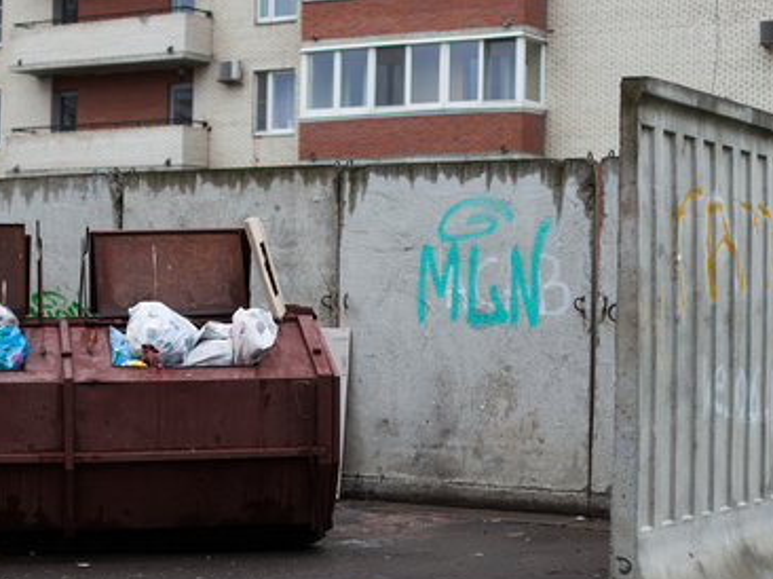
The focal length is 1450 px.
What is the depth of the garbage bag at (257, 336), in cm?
860.2
